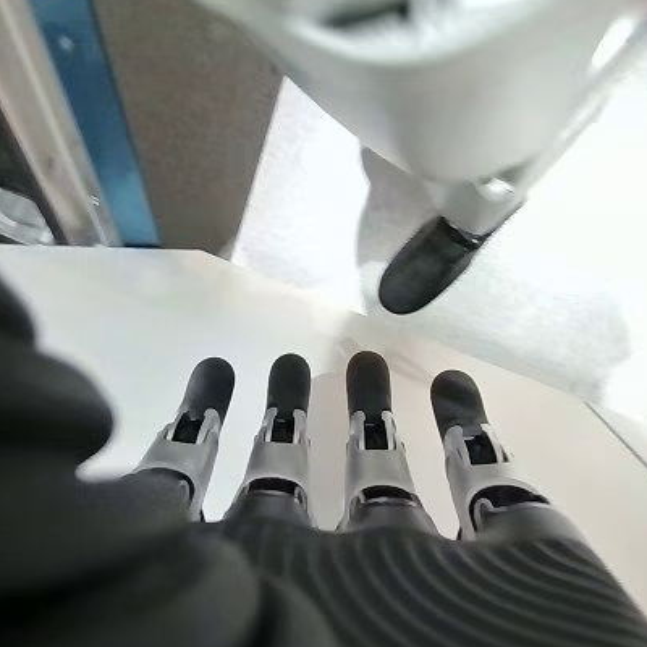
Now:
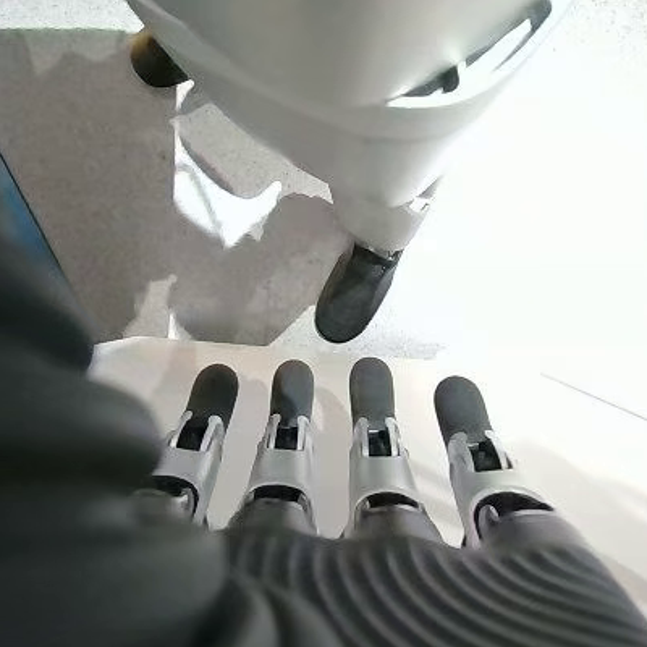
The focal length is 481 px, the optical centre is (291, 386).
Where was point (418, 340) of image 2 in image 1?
[478, 334]
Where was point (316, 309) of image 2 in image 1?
[383, 274]
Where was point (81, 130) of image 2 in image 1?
[201, 18]
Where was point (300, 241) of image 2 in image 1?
[388, 195]
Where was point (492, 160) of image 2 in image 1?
[632, 158]
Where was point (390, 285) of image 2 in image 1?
[466, 268]
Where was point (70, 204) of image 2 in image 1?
[172, 97]
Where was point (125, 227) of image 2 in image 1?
[218, 135]
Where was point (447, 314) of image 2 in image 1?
[519, 316]
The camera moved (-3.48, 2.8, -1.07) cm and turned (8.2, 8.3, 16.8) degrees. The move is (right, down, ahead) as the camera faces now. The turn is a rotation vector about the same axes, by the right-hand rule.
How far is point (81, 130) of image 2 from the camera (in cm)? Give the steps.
In image 1: (201, 18)
Lens distortion: small
Without the rotation = (201, 18) rotated by (-8.2, -8.3, -16.8) degrees = (48, 149)
Parallax in x = 48 - 81 = -33 px
Pixels from centre = 48 - 291 = -243 px
Depth = (focal length * move right - pixels from centre * move ahead) / parallax = (481 * (-3.48) - (-243) * (-1.07)) / (-33) = (-1673.88 - 260.01) / (-33) = -1933.89 / (-33) = 58.6 cm
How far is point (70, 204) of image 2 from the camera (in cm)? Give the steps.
In image 1: (172, 97)
Lens distortion: small
Without the rotation = (172, 97) rotated by (-8.2, -8.3, -16.8) degrees = (37, 224)
Parallax in x = 37 - 70 = -33 px
Pixels from centre = 37 - 291 = -254 px
Depth = (focal length * move right - pixels from centre * move ahead) / parallax = (481 * (-3.48) - (-254) * (-1.07)) / (-33) = (-1673.88 - 271.78) / (-33) = -1945.66 / (-33) = 59.0 cm
